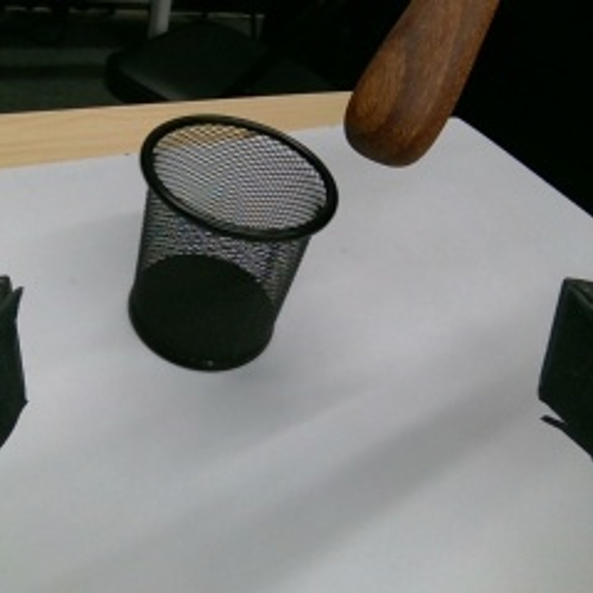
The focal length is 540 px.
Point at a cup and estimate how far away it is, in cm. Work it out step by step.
Location: (240, 201)
Edges: (223, 368), (244, 120)
Apparent size = sqrt((244 - 223)^2 + (368 - 120)^2) = 249 px
Physical size: about 12.7 cm
Depth = focal length * physical size / apparent size = 540 * 12.7 / 249 = 27.5 cm
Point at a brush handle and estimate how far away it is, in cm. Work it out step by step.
Location: (416, 75)
Edges: (378, 52), (460, 93)
Apparent size = sqrt((460 - 378)^2 + (93 - 52)^2) = 92 px
Physical size: about 2.8 cm
Depth = focal length * physical size / apparent size = 540 * 2.8 / 92 = 16.4 cm
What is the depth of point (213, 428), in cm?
25.9
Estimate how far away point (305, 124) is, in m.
0.535
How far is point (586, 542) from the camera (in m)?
0.268
